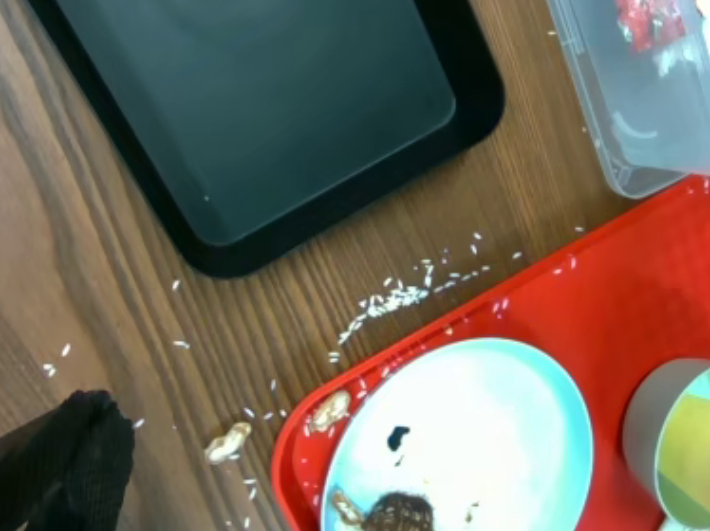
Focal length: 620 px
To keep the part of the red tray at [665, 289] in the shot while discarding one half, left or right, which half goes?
left

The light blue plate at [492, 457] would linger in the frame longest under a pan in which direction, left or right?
right

